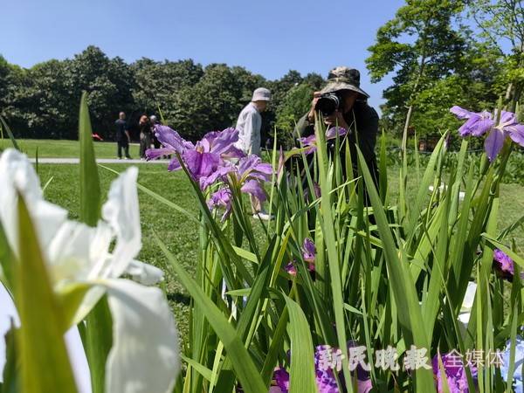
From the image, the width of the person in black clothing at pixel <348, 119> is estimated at 0.6 metres.
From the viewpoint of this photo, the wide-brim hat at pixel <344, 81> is 4.8 metres away.
